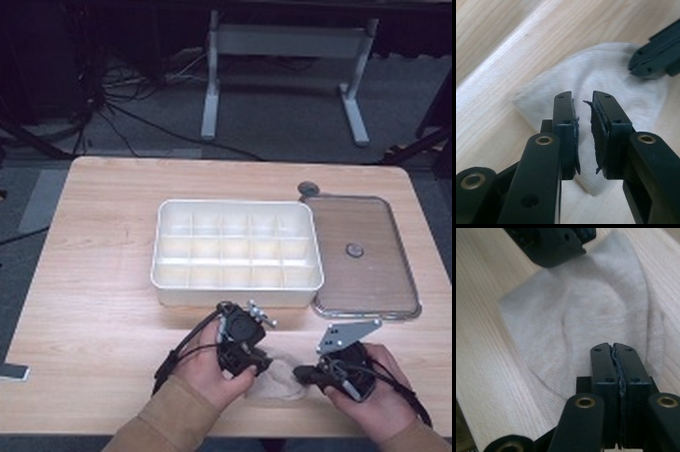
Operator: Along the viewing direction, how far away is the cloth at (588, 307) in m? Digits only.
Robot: 0.145
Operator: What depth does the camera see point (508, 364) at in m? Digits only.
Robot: 0.150
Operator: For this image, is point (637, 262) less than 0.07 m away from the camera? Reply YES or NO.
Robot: NO
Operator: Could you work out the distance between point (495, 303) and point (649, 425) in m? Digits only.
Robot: 0.138
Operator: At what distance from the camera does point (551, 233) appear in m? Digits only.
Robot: 0.095
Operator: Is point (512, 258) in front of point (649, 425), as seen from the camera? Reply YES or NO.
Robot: NO
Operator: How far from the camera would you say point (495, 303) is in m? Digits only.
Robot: 0.169
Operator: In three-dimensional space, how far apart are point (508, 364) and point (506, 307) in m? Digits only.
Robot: 0.040
